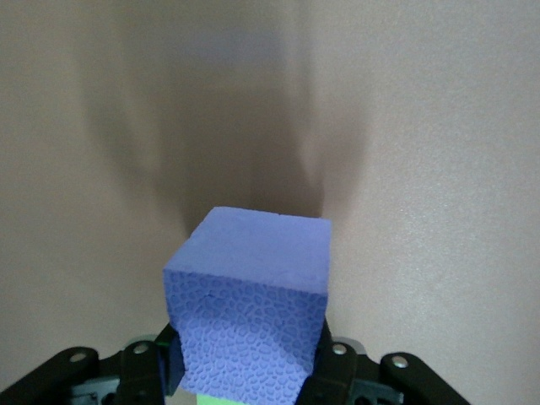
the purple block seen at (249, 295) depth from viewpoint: 11cm
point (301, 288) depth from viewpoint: 11cm
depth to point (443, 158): 15cm
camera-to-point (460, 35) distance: 13cm
